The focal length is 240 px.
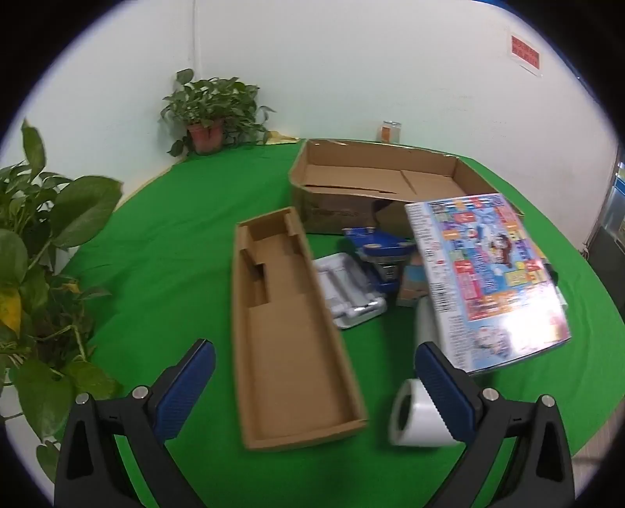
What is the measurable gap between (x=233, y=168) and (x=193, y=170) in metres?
0.169

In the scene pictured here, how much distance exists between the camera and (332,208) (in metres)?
0.294

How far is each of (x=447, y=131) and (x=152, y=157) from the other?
1233 mm

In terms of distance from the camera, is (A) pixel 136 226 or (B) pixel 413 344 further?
(A) pixel 136 226

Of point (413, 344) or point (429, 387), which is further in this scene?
point (413, 344)

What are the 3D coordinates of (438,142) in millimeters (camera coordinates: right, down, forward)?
(577, -588, 885)

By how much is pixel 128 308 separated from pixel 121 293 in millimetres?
40

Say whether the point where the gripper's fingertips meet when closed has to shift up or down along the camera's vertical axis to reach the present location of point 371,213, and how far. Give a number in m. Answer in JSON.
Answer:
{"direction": "up", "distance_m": 0.104}

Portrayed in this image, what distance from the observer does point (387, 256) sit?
0.237 metres

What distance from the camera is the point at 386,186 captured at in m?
0.443

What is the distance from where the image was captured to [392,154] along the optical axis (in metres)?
0.477

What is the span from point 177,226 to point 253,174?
27.5cm

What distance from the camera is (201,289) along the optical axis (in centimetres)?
25.3

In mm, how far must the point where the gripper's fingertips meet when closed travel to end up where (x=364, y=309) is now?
95

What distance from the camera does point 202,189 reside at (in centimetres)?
51.6

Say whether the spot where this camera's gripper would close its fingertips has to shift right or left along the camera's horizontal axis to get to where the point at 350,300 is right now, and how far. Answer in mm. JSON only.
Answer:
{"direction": "right", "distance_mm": 35}

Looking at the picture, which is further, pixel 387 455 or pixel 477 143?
pixel 477 143

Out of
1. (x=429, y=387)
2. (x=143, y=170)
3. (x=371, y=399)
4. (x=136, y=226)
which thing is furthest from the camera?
(x=143, y=170)

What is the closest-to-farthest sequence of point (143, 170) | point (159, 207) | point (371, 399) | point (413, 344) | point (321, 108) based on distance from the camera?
point (371, 399) < point (413, 344) < point (159, 207) < point (143, 170) < point (321, 108)

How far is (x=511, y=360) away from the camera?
0.372 feet

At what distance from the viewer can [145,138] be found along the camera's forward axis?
1.946 feet

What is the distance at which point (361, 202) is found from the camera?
0.279m

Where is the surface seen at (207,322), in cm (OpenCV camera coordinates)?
(-10.6, 5.1, 21.9)

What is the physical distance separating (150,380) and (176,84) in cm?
102.6

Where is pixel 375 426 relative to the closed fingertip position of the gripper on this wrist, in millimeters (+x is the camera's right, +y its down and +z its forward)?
(45, 79, 14)

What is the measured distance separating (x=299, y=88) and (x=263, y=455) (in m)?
1.108

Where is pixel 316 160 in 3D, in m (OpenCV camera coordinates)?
(0.007, -0.249, 0.504)
